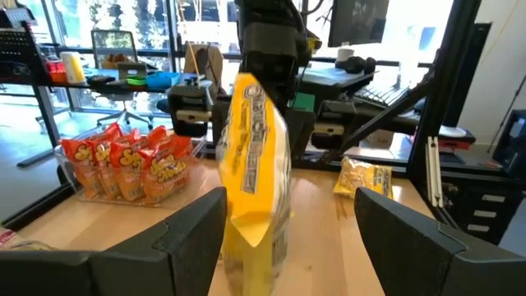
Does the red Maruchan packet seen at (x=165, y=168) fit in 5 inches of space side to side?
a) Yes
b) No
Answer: a
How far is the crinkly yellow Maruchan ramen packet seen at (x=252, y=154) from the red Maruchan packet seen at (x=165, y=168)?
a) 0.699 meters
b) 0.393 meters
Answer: b
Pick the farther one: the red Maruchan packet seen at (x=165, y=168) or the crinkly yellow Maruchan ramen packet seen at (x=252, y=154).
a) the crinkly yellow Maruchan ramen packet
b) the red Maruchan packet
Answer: b
